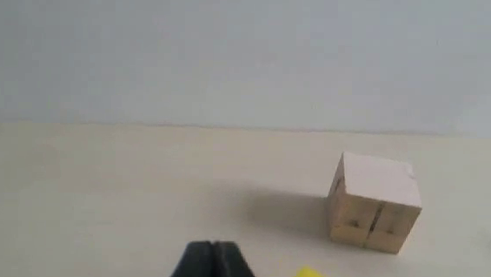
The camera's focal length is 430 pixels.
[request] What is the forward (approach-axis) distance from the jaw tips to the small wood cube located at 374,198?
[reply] It's 31.2 centimeters.
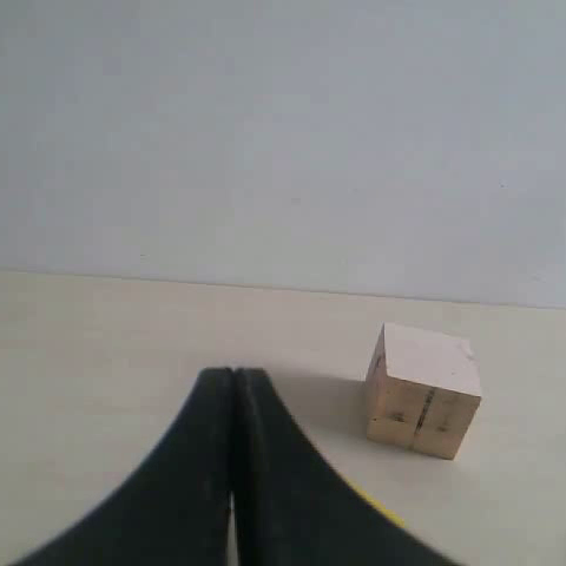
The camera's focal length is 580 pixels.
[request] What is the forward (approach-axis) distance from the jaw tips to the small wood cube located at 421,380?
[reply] It's 32.2 centimeters.
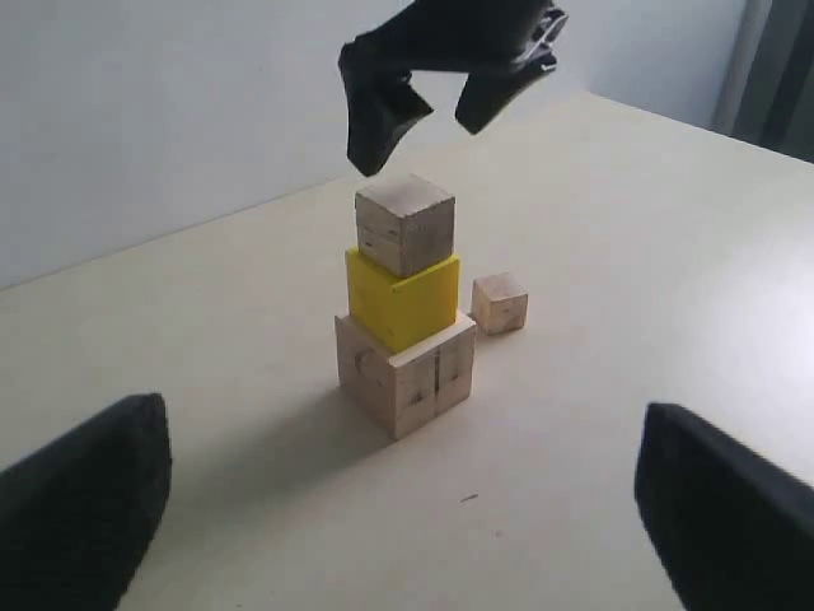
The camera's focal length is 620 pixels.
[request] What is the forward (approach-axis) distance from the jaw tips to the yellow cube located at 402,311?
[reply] It's 29.6 centimeters.
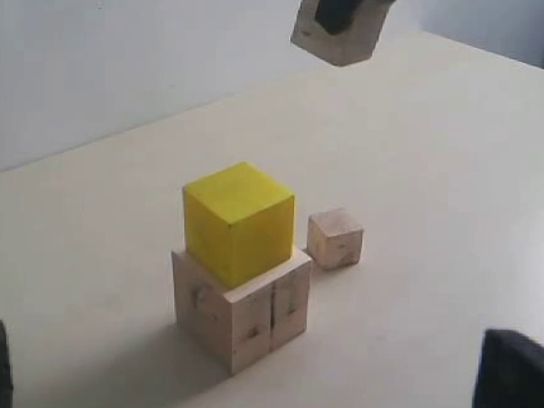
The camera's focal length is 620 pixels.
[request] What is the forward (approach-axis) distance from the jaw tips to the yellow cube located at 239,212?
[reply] It's 29.8 centimeters.
